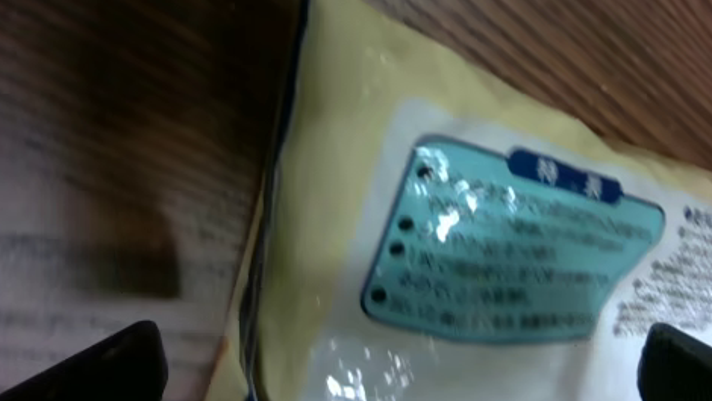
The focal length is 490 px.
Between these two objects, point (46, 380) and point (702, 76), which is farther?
point (702, 76)

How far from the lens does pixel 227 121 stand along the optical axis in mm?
100

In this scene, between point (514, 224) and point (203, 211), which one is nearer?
point (514, 224)

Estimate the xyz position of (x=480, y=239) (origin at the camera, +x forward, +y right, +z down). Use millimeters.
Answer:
(86, 22, 7)

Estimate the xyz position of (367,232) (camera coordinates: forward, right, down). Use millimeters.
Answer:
(83, 2, 5)

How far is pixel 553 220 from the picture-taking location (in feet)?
0.286

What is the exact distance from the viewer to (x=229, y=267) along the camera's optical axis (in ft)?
0.370

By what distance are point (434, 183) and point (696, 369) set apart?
5.1 centimetres

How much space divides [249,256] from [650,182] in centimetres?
8.6

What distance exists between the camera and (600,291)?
10.0 cm

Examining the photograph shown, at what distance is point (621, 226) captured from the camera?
0.303ft

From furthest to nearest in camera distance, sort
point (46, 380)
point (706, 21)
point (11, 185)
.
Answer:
point (706, 21) > point (11, 185) > point (46, 380)

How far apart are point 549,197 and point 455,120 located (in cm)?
2.3

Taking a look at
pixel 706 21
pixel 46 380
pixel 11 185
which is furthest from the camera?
pixel 706 21

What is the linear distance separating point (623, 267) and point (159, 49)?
10.1 centimetres

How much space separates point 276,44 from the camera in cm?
9.6

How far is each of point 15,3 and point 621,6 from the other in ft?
0.404

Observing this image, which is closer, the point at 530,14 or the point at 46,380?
the point at 46,380

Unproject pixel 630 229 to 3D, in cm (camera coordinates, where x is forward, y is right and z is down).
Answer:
(9.4, 5.5, 0.6)

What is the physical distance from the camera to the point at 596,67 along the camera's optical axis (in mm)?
115

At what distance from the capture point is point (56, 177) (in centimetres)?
9.7

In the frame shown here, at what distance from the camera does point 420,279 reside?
8.8cm
